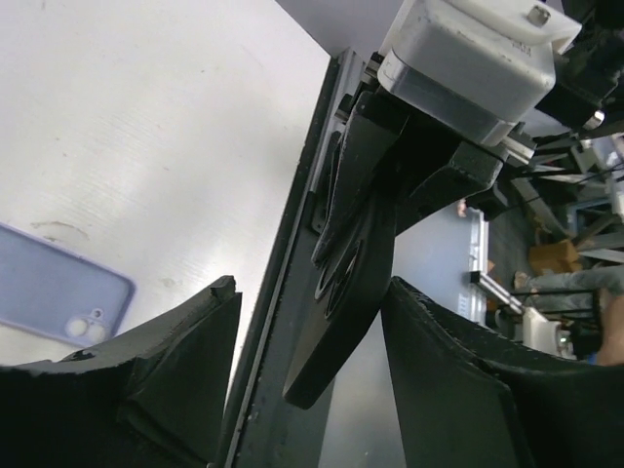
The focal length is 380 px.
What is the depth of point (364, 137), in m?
0.180
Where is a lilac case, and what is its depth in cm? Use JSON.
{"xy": [59, 296], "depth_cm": 34.4}
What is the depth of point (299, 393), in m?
0.151
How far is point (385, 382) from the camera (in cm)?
62.1
